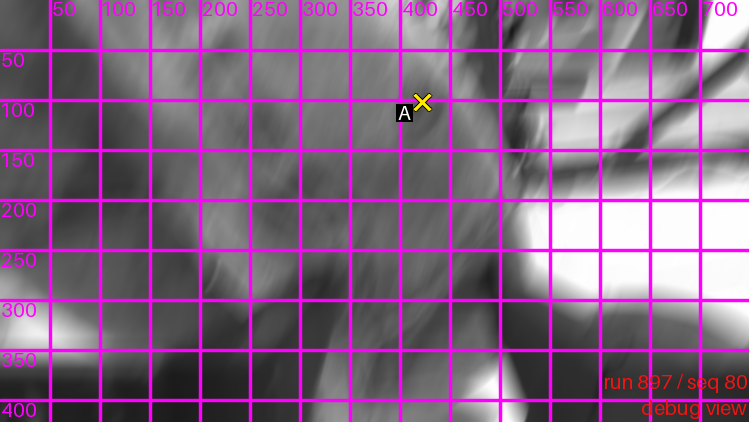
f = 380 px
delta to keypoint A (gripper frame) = 1 mm to the right / 50 mm up / 1 mm back
